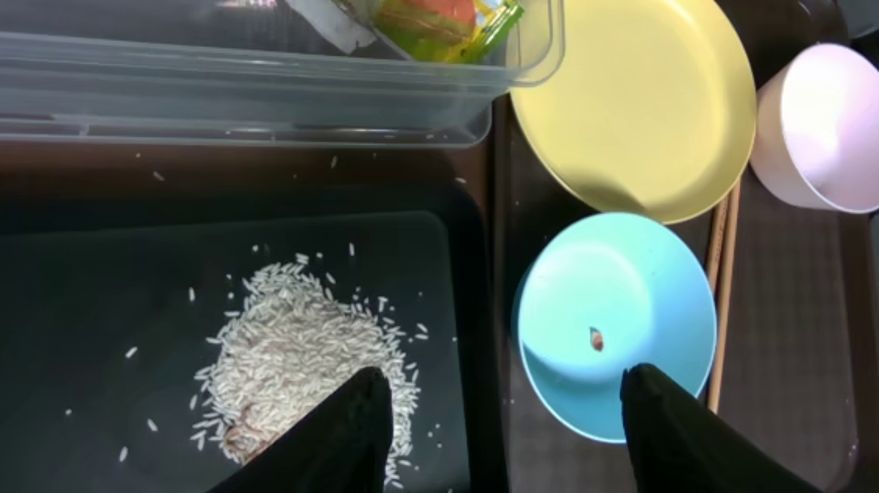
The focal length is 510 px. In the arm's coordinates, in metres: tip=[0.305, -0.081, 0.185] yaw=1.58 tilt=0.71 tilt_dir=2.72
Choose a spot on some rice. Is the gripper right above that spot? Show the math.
Rice: pixel (302, 339)
Spot straight below the gripper: (378, 332)
Error right in the image ≈ -0.038 m
Error up in the image ≈ -0.003 m
Image right, in the arm's axes = (cos(yaw), sin(yaw)) = (cos(1.58), sin(1.58)) = (-0.009, 1.000)
Image up, in the arm's axes = (-sin(yaw), cos(yaw)) = (-1.000, -0.009)
Move = error right × image right + error up × image up = -0.038 × (-0.009, 1.000) + (-0.003) × (-1.000, -0.009) = (0.003, -0.038) m
Target = tip + move = (0.305, -0.081) + (0.003, -0.038) = (0.308, -0.119) m
Distance to move = √(0.003² + (-0.038)²) = 0.038 m
Lined up (within 0.02 m)? 0.038 ≥ 0.02, so no
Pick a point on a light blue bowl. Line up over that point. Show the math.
Light blue bowl: pixel (614, 281)
Spot straight below the gripper: (378, 332)
Error right in the image ≈ 0.141 m
Error up in the image ≈ 0.031 m
Image right, in the arm's axes = (cos(yaw), sin(yaw)) = (cos(1.58), sin(1.58)) = (-0.009, 1.000)
Image up, in the arm's axes = (-sin(yaw), cos(yaw)) = (-1.000, -0.009)
Move = error right × image right + error up × image up = 0.141 × (-0.009, 1.000) + 0.031 × (-1.000, -0.009) = (-0.032, 0.141) m
Target = tip + move = (0.305, -0.081) + (-0.032, 0.141) = (0.273, 0.060) m
Distance to move = √((-0.032)² + 0.141²) = 0.145 m
Lined up to begin with (within 0.02 m)? 0.145 ≥ 0.02, so no
